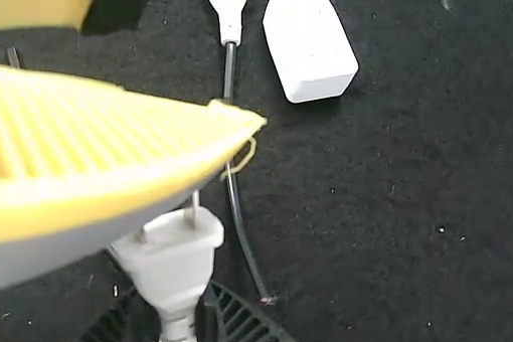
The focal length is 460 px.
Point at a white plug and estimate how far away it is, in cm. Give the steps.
Location: (314, 59)
Edges: (272, 59), (345, 33)
Apparent span = sqrt((345 - 272)^2 + (59 - 33)^2) = 77 px
Actual span: about 3.4 cm
Depth = focal length * actual span / apparent span = 460 * 3.4 / 77 = 20.3 cm
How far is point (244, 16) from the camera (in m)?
0.23
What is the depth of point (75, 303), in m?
0.19
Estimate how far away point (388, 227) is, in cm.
21.0
